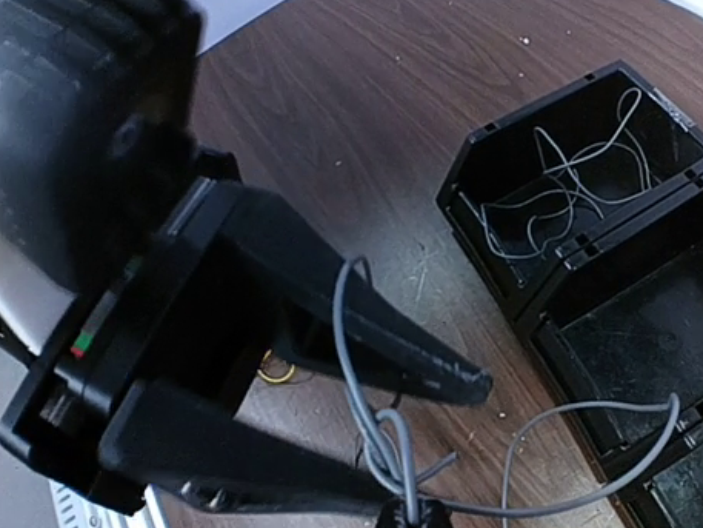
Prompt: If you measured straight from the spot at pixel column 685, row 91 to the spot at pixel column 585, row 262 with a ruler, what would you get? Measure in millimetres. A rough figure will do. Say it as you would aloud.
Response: two hundred sixty-two millimetres

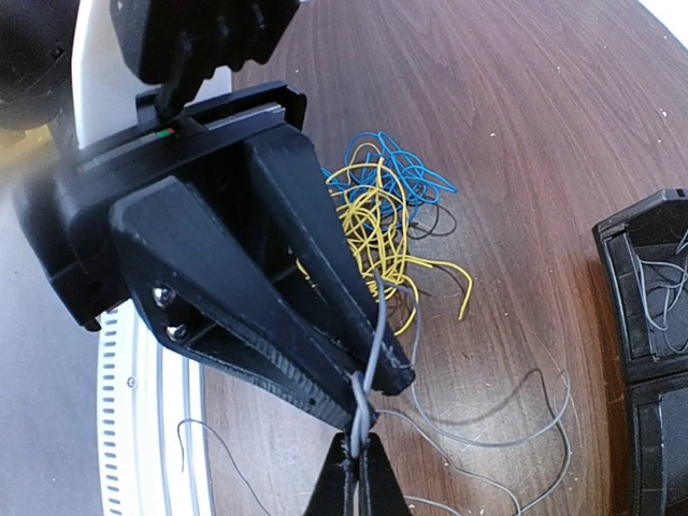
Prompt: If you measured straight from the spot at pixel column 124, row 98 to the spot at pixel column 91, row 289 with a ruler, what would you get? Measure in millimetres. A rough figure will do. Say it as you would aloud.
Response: fifty-five millimetres

